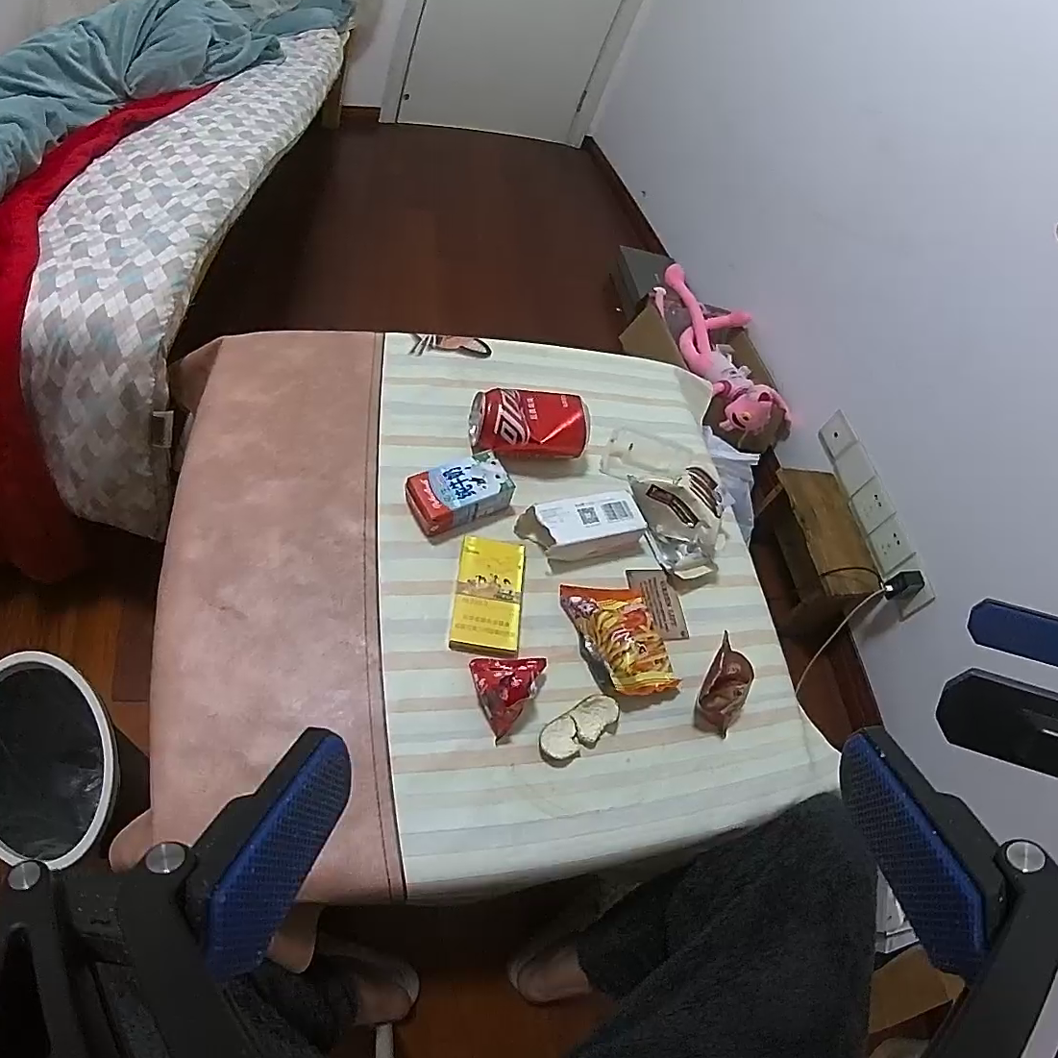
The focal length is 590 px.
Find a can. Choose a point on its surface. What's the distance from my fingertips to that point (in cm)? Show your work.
Where the fingertips would meet: at (594, 713), depth ≈ 13.1 cm
Can: at (512, 420), depth ≈ 53.2 cm
Ahead = object depth - fingertip depth = 53.2 - 13.1 = 40.1 cm
Right of the fingertips ≈ -7.6 cm
Down from the fingertips ≈ -16.4 cm
Straight-line distance = √(ahead² + right² + down²) = √(40.1² + (-7.6)² + (-16.4)²) = 44.0 cm
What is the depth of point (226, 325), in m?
1.080
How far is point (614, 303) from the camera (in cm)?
158.3
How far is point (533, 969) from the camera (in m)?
0.637
